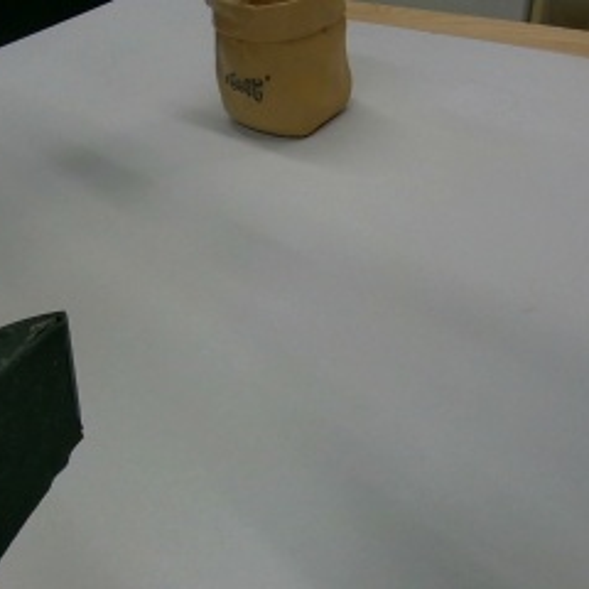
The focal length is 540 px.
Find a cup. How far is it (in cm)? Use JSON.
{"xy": [283, 67], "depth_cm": 29.4}
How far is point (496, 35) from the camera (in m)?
0.439
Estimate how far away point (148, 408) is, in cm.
19.8
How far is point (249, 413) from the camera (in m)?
0.190
